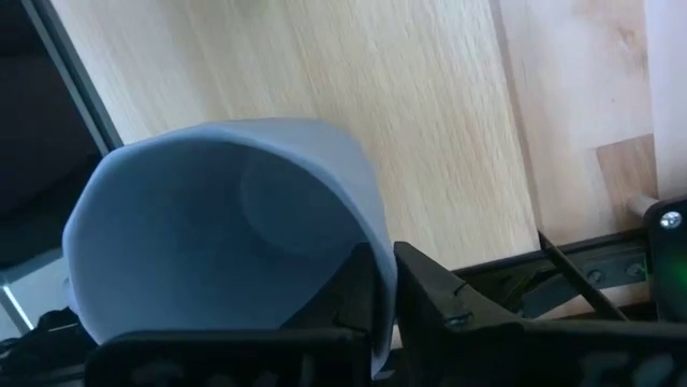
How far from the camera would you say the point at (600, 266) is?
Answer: About 20.1 cm from the camera.
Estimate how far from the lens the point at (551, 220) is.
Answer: Around 21.9 cm.
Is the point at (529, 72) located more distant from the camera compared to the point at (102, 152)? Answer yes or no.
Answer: No.
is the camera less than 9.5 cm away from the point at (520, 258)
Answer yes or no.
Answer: No.
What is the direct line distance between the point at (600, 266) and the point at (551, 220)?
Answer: Roughly 3.6 cm in a straight line.
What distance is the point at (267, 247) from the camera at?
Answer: Somewhere near 16.2 cm.
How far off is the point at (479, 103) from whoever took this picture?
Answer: 15.9 cm or so.
